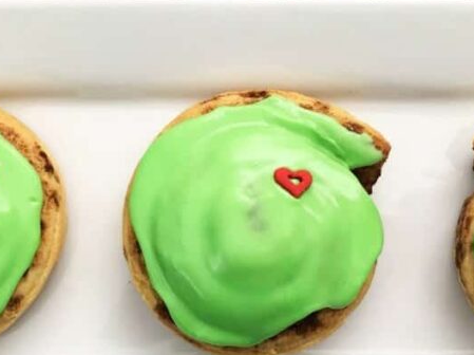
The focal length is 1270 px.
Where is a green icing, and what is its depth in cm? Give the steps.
Location: (252, 220)
Opposite edges: (148, 274), (380, 154)
Size in pixels = sqrt((380 - 148)^2 + (274 - 154)^2) = 261 px
Actual size ≈ 7.3 cm
Depth = focal length * actual size / size in pixels = 1270 * 7.3 / 261 = 35.5 cm
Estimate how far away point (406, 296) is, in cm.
38.6
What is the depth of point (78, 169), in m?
0.387
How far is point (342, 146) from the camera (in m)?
0.365
